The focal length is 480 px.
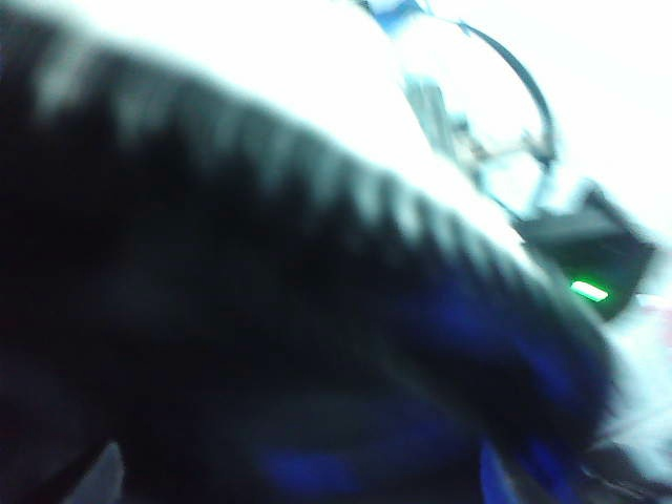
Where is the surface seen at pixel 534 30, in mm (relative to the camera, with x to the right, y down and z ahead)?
(316, -370, 797)

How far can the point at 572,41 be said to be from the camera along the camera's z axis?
0.810 meters

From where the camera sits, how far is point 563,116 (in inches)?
34.04

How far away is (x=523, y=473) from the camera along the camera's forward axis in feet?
0.272

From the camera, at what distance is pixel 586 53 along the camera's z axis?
81.9 cm

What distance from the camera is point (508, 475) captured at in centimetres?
8.2

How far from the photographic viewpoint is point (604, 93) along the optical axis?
84.9 centimetres

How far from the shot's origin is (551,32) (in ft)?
2.625

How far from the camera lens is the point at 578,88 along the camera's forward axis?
2.771 ft

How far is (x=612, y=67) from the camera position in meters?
0.830

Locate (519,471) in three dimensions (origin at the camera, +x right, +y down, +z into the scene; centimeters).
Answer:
(3.0, 3.8, 8.3)
